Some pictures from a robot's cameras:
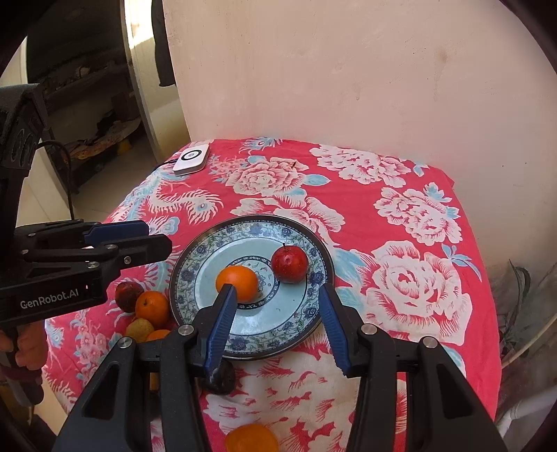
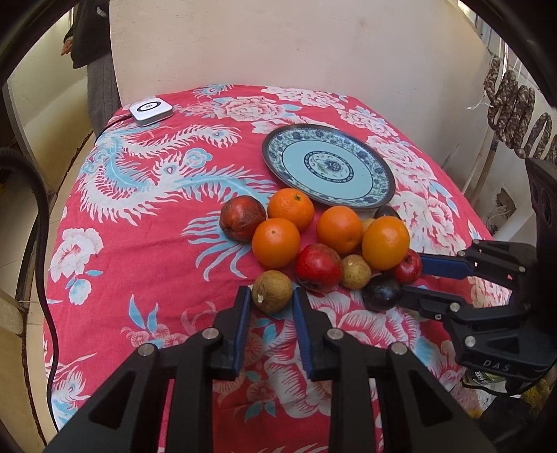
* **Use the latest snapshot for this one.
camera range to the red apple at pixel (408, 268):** 5.0 in
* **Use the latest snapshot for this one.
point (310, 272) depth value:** 4.8 in
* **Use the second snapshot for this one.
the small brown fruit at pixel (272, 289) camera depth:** 4.5 in
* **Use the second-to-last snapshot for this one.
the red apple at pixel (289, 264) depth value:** 6.6 in
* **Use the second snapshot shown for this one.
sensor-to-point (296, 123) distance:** 9.5 in
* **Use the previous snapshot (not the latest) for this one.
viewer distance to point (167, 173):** 14.2 in
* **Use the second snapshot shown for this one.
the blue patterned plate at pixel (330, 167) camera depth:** 8.5 in
